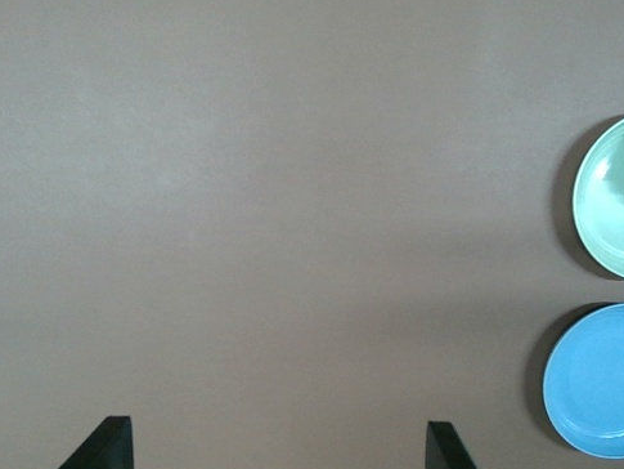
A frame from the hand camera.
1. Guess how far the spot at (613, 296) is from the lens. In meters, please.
0.608
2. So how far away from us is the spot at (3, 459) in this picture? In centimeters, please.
60.1
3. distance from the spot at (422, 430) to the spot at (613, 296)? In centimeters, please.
28.8
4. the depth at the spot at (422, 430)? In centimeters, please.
61.5
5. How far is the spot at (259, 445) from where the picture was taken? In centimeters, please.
61.0
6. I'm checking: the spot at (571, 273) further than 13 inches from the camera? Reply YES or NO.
YES
